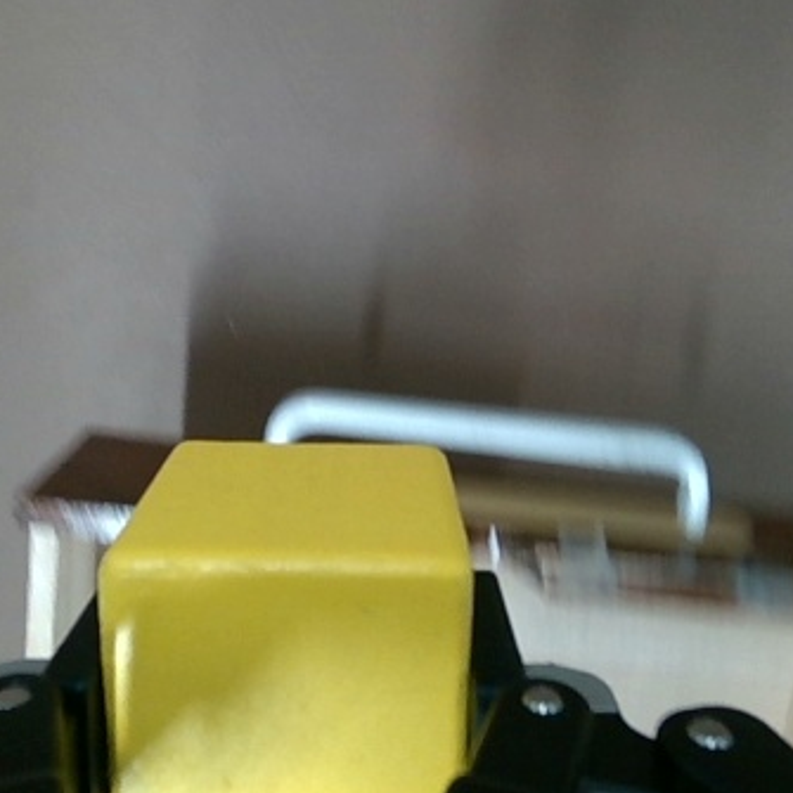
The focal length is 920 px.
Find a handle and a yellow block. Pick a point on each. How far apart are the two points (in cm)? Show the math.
Handle: at (491, 432), depth ~ 33.2 cm
Yellow block: at (285, 585), depth ~ 12.1 cm
Offset in the image plane ~ 5.7 cm
Depth offset = 33.2 - 12.1 = 21.1 cm
Total distance = sqrt(offset in the image plane**2 + depth offset**2) = sqrt(5.7**2 + 21.1**2) = 21.9 cm
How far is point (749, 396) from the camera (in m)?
0.485
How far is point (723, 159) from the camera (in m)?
0.456
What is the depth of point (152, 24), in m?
0.447
